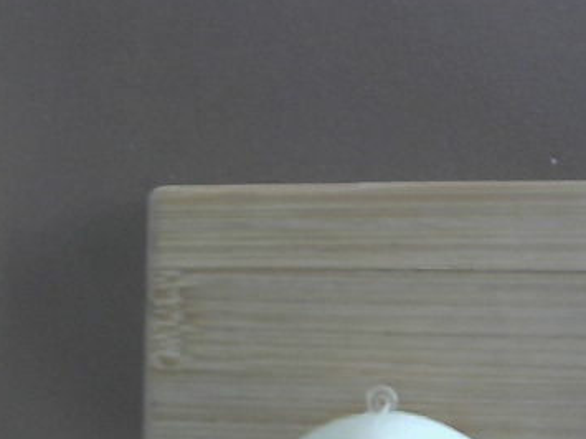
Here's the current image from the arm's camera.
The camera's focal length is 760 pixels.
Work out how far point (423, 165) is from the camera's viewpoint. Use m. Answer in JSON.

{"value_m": 0.190}

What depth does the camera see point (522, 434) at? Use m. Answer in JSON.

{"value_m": 0.167}

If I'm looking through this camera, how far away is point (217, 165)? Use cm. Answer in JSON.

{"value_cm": 19.8}

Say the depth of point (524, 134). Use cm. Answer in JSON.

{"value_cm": 18.6}

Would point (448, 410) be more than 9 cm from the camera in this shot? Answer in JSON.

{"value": true}

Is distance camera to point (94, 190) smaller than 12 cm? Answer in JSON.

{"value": false}

